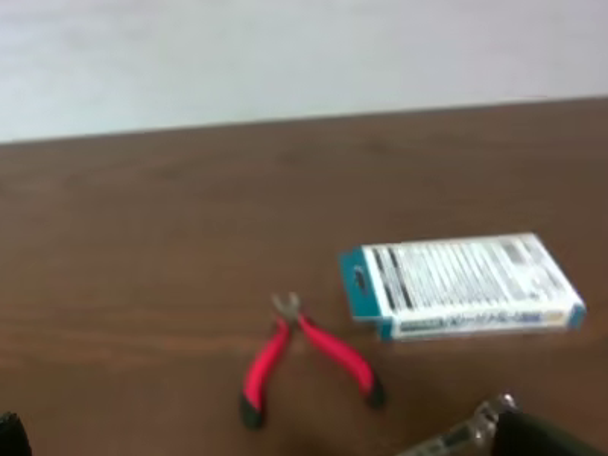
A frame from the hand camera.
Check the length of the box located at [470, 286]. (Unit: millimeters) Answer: Estimated 145 mm.
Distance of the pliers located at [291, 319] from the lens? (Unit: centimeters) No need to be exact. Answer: Around 35 cm.
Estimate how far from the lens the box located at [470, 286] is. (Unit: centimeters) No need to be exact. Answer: It's about 33 cm away.
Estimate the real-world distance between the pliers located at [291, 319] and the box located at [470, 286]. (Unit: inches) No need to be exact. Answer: Close to 5 in.
